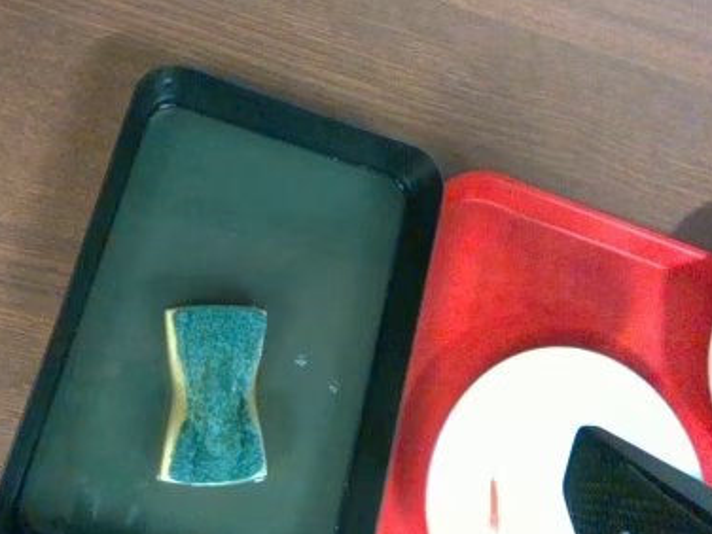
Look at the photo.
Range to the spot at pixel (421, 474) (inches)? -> Close to 14.8 inches.
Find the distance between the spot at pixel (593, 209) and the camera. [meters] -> Close to 0.444 meters.
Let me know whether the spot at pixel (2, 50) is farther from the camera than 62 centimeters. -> No
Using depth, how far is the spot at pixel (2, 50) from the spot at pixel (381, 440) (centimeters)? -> approx 31.8 centimeters
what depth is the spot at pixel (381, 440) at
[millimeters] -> Its depth is about 346 millimeters.
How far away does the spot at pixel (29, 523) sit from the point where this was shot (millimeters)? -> 295 millimeters, roughly.
